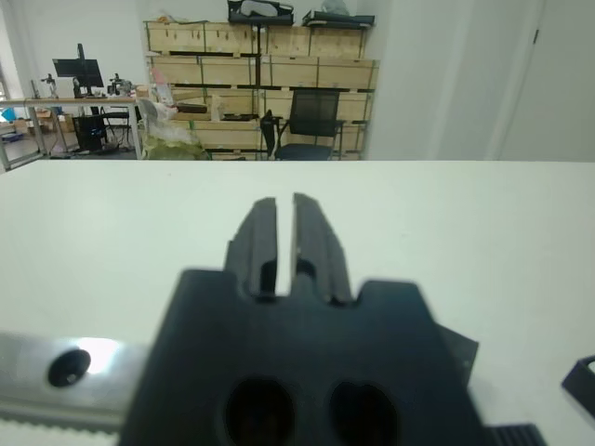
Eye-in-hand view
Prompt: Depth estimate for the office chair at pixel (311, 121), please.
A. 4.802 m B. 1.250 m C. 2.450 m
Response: C

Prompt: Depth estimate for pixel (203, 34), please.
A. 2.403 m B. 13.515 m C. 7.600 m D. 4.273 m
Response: A

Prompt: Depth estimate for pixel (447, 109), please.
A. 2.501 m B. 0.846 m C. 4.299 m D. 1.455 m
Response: A

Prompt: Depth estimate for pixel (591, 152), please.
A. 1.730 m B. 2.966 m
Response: A

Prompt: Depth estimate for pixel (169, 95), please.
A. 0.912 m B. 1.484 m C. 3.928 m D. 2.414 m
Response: D

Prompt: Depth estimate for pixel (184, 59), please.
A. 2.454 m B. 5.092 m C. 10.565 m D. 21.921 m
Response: A

